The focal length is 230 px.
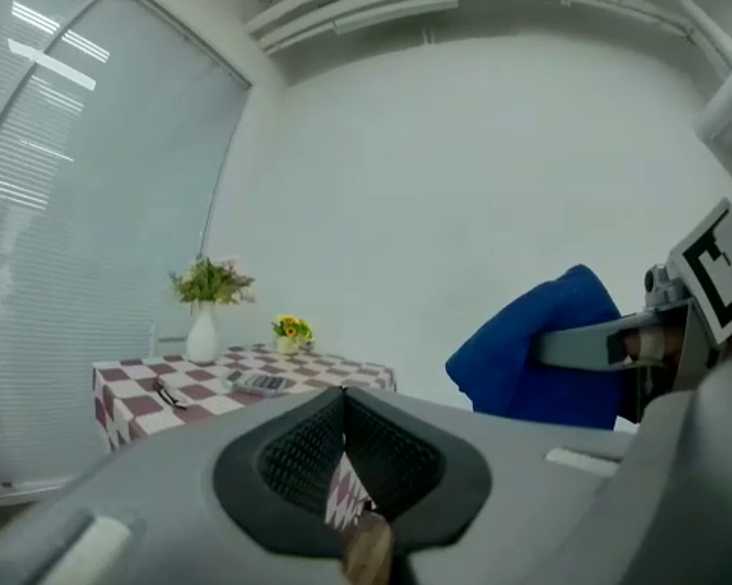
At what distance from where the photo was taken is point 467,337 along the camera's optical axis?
828mm

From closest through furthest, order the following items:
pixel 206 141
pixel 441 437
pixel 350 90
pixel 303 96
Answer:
pixel 441 437 → pixel 206 141 → pixel 350 90 → pixel 303 96

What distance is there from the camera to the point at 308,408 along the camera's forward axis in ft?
0.28

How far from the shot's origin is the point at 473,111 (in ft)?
2.84

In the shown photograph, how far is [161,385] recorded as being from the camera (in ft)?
1.25

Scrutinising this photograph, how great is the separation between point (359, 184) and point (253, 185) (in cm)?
73.4

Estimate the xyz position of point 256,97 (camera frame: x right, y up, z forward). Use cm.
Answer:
(-71.0, 131.8, 112.6)

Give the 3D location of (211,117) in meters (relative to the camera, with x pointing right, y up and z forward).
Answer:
(-0.848, 0.981, 0.897)

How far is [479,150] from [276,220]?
1.07 meters

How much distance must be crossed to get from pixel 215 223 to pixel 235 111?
0.76m

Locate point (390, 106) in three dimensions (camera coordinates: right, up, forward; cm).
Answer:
(15.4, 100.0, 102.0)

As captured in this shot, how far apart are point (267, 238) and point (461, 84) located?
1350 millimetres

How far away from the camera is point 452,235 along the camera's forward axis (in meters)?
0.87

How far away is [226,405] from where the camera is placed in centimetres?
40.2

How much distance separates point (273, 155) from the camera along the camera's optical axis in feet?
4.09

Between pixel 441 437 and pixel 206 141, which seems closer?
pixel 441 437

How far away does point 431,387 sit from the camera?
84.9 centimetres

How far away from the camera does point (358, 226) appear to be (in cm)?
100.4

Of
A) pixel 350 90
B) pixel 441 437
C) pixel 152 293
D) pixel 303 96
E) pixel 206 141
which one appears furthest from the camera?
pixel 303 96

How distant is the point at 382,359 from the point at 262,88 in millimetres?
1881

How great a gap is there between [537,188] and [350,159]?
2.844 feet

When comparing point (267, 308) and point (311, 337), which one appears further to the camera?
point (267, 308)

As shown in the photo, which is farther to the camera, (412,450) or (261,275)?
(261,275)
